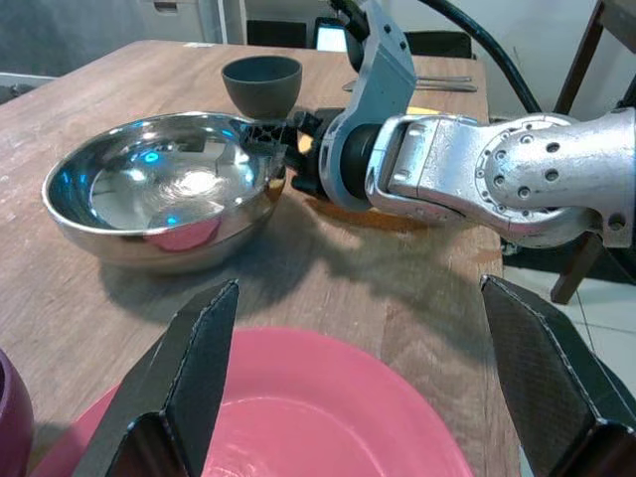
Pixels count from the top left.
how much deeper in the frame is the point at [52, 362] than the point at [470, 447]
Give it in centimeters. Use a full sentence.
The offset in depth of the point at [52, 362] relative to the point at [470, 447] is 4.4 cm.
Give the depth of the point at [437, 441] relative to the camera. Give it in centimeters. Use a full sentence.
The estimated depth of the point at [437, 441] from the camera is 19.1 cm.
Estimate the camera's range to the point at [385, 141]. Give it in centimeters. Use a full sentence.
The point at [385, 141] appears at a camera distance of 22.8 cm.
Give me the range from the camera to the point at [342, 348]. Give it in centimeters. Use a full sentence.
The range from the camera to the point at [342, 348] is 22.8 cm.
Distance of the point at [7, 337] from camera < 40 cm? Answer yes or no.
Yes.
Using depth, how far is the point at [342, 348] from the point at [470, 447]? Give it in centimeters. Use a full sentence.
The point at [470, 447] lies at a distance from the point at [342, 348] of about 8.3 cm.
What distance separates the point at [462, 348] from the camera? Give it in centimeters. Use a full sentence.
The point at [462, 348] lies at roughly 26.0 cm from the camera.
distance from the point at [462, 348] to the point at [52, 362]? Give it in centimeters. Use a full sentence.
The estimated distance from the point at [52, 362] to the point at [462, 348] is 26.0 cm.
